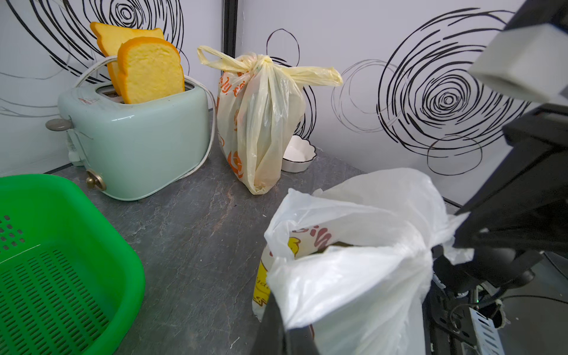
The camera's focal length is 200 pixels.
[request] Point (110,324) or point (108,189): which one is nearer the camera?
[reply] Point (110,324).
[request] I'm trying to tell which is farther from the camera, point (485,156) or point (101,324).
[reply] Point (485,156).
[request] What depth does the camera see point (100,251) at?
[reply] 9.4 in.
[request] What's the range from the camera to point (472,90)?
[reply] 18.7 in.
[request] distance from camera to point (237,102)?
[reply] 15.2 in.
